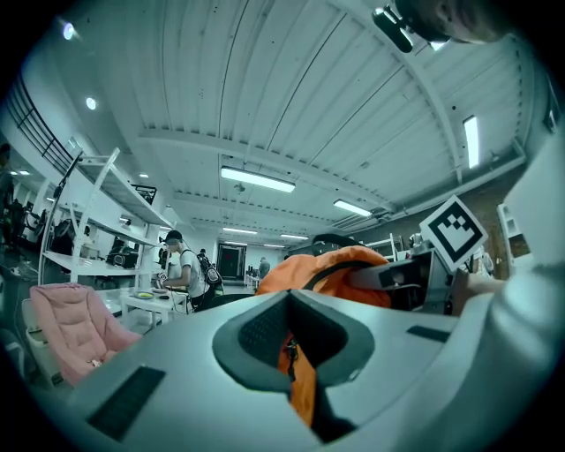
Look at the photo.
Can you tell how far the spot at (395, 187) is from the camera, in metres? about 2.56 m
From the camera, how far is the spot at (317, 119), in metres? about 1.41 m
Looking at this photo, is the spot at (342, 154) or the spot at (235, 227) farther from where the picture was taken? the spot at (235, 227)
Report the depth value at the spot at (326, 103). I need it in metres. about 1.19 m
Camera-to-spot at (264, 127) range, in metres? about 1.54 m
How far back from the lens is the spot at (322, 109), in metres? about 1.27 m
